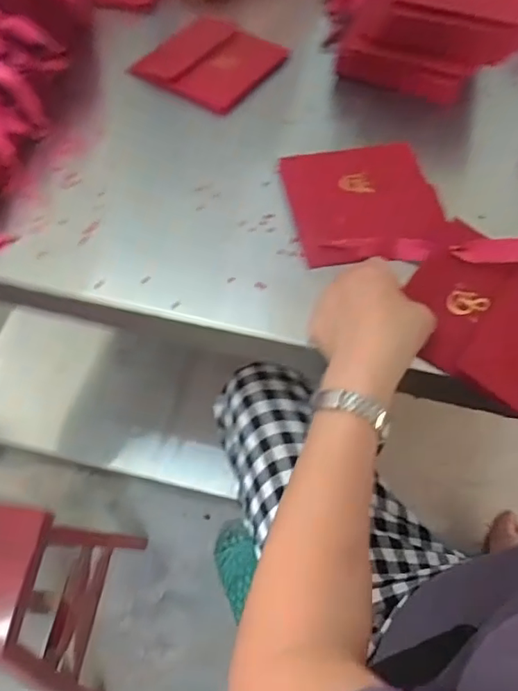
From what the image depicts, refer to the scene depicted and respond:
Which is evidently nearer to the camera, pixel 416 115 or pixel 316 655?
pixel 316 655

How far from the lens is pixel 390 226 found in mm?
490

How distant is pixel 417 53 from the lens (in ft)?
1.920

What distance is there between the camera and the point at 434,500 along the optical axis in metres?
1.024

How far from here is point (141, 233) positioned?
1.671ft

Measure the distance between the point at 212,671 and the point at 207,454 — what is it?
0.408m

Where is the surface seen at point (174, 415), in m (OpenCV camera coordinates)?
(-0.163, 0.135, 1.044)

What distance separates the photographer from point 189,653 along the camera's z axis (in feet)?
3.360

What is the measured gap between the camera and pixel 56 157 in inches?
21.71

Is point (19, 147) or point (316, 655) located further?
point (19, 147)

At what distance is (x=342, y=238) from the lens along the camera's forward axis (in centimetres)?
48.9

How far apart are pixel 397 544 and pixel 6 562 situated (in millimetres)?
447

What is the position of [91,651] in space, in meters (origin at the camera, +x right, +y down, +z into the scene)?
(-0.307, 0.558, 0.987)

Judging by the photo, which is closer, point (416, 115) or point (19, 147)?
point (19, 147)

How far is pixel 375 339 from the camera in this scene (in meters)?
0.370

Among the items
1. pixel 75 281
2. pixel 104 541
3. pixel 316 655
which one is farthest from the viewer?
pixel 104 541

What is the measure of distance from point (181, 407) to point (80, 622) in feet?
1.292

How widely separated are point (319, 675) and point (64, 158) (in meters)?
0.506

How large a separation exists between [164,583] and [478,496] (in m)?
0.638

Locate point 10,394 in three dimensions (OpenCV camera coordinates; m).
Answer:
(-0.468, 0.092, 1.015)

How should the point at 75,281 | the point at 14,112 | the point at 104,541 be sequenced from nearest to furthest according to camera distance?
1. the point at 75,281
2. the point at 14,112
3. the point at 104,541

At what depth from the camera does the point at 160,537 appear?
1117mm

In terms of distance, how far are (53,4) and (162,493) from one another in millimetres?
880
